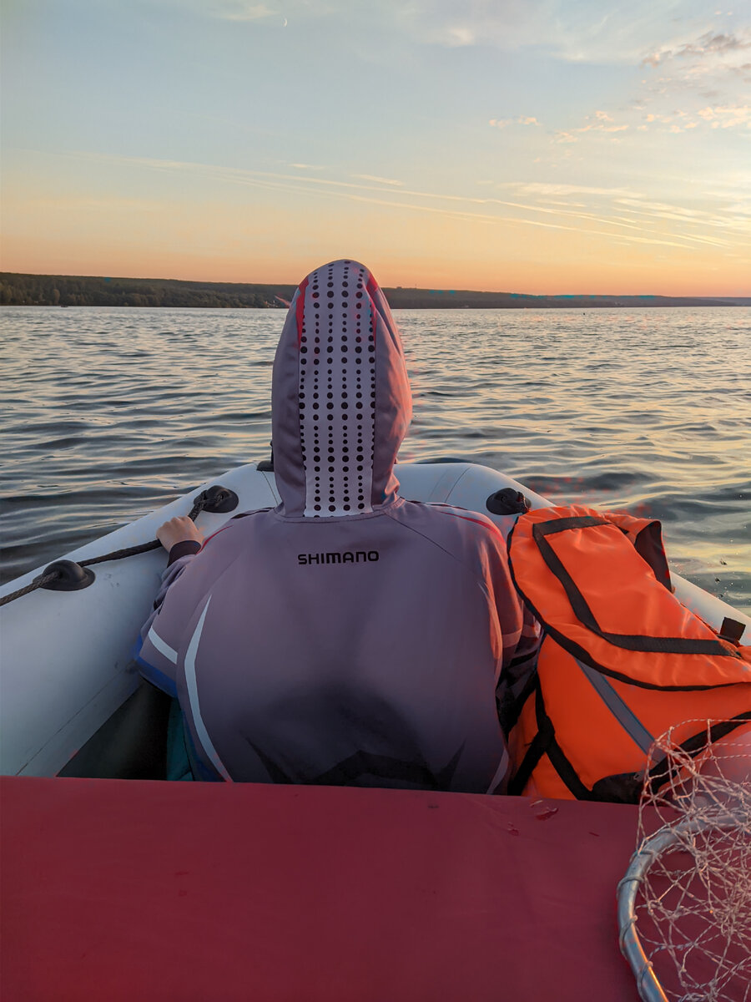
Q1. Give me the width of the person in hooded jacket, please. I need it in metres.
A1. approximately 0.450 meters

